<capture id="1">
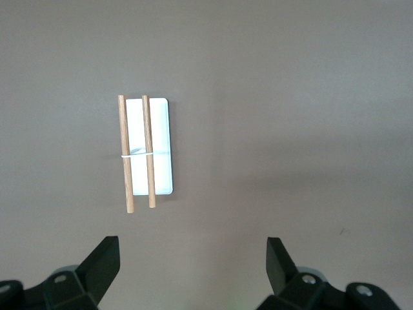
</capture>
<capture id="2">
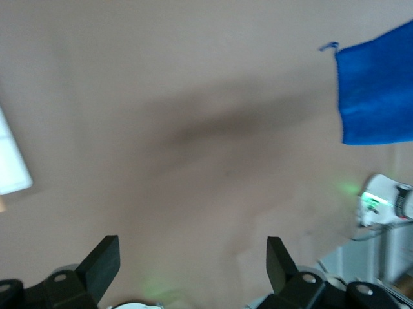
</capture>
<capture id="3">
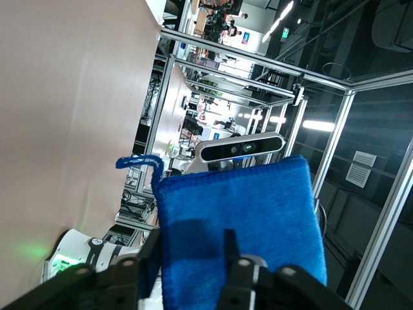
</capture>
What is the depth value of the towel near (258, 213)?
162 mm
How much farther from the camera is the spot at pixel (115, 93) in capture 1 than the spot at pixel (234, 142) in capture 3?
264 mm
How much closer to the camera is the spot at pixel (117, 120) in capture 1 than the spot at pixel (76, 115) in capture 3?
130 mm
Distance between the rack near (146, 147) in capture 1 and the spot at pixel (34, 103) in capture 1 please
319 mm
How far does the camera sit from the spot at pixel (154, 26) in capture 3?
1305 mm
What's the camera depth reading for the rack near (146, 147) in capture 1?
561 mm
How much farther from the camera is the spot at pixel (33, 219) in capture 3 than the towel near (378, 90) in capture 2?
340 mm
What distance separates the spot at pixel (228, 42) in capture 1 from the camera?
598 mm
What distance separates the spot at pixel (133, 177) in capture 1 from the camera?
604 mm
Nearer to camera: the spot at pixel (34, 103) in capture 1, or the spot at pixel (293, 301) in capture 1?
the spot at pixel (293, 301) in capture 1
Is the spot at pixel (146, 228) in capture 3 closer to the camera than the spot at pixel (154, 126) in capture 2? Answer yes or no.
no
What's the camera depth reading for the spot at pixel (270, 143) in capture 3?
353 mm
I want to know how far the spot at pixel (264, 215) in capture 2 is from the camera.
796 mm
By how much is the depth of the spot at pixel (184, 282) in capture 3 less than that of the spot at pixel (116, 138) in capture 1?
481 mm
